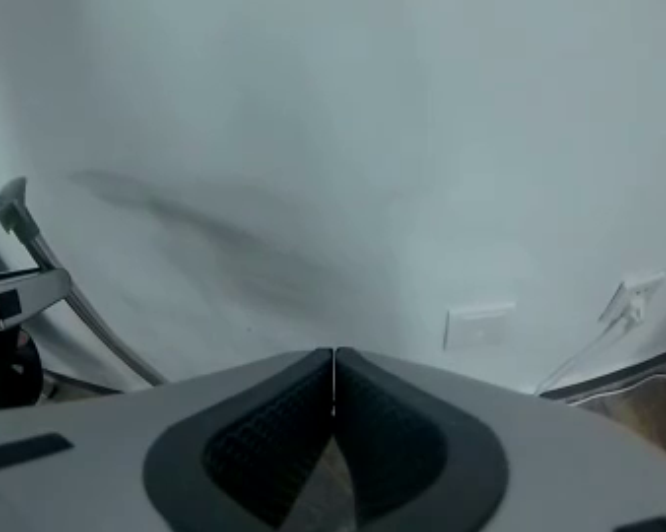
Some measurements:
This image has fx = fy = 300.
Operator: Depth reading at the point at (458, 69)? Spell it out.
Robot: seventeen centimetres
Operator: The point at (138, 97) closer than the point at (131, 6)? Yes or no?
Robot: no
Operator: From this vantage point, how far off is the point at (198, 12)? Spell it out.
Robot: fifteen centimetres
Operator: I need the actual distance from the point at (339, 154) to the point at (198, 12), not the on-screen one. Spell it out.
Robot: fifteen centimetres
Operator: Range to the point at (339, 154)? Spell it out.
Robot: twenty-three centimetres
